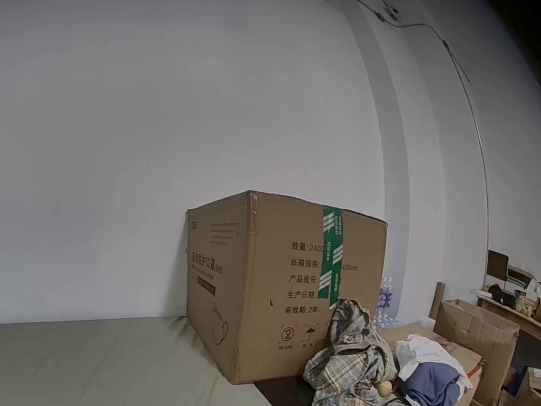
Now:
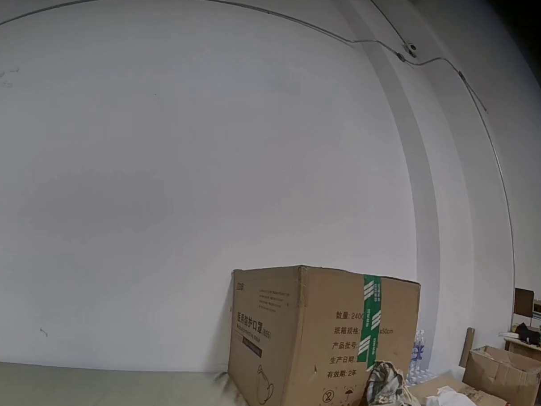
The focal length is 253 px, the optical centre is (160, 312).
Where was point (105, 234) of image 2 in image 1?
[51, 180]
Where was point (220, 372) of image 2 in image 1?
[177, 316]
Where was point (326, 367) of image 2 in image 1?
[284, 302]
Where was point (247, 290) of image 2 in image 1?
[200, 227]
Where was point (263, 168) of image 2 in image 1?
[219, 107]
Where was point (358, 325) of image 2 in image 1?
[317, 258]
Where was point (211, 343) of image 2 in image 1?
[167, 286]
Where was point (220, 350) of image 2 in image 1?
[177, 293]
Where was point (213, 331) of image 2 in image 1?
[168, 274]
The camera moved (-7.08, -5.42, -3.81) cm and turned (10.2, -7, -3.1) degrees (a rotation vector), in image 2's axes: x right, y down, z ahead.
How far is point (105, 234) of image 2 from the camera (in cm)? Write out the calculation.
In image 1: (51, 180)
Lens distortion: too large to triangulate
Depth by eye ≈ 114.1 cm
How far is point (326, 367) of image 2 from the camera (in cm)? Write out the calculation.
In image 1: (284, 302)
Lens distortion: too large to triangulate
Depth by eye ≈ 59.3 cm
